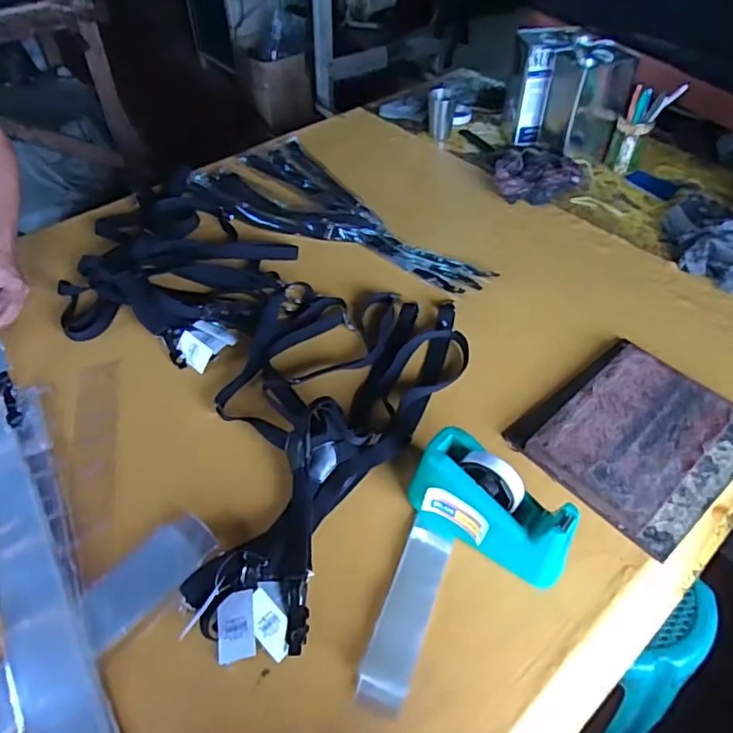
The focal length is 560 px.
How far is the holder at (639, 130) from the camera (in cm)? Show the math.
Edges: (685, 82), (622, 175)
Actual size: about 25.1 cm
Size in pixels = sqrt((685 - 622)^2 + (175 - 82)^2) = 112 px
Depth = focal length * actual size / size in pixels = 560 * 25.1 / 112 = 125.5 cm
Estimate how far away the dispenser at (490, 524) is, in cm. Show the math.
Edges: (417, 464), (570, 549)
Actual size: about 21.0 cm
Size in pixels = sqrt((570 - 417)^2 + (549 - 464)^2) = 175 px
Depth = focal length * actual size / size in pixels = 560 * 21.0 / 175 = 67.2 cm
